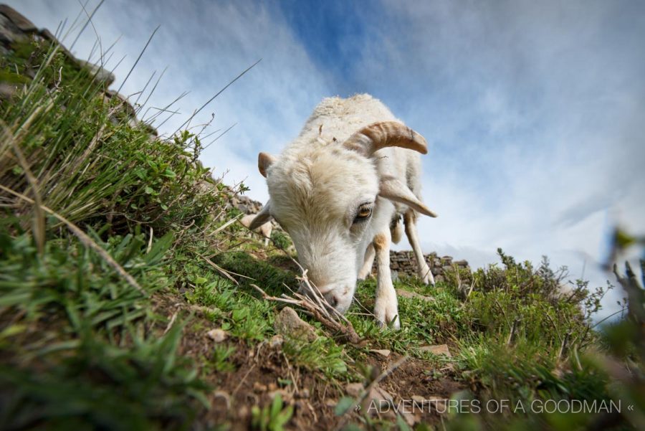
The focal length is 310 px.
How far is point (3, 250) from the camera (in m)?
0.330
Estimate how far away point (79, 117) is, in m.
0.502
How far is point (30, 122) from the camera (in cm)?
44.9
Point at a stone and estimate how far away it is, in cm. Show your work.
Pixel: (294, 325)
Endpoints: (277, 316), (316, 338)
Apparent size = √((316 − 277)² + (338 − 316)²) = 45 px
Actual size ≈ 7.0 cm
Distance = focal length × actual size / apparent size = 310 × 7.0 / 45 = 48.2 cm
